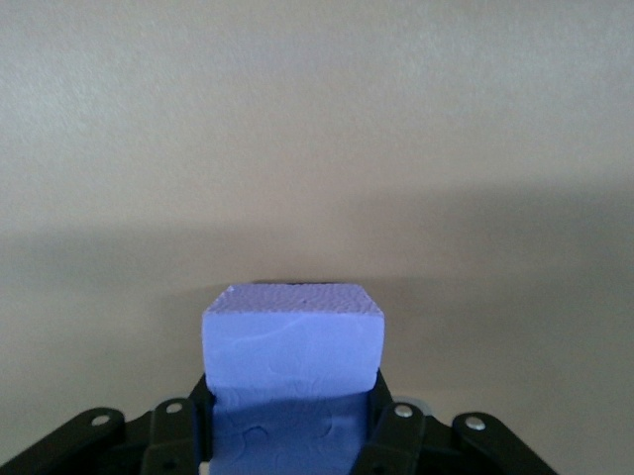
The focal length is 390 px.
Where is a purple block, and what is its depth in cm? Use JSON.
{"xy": [291, 351], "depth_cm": 12.0}
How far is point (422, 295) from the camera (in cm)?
18.8
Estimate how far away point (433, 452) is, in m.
0.103
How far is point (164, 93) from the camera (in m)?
0.166
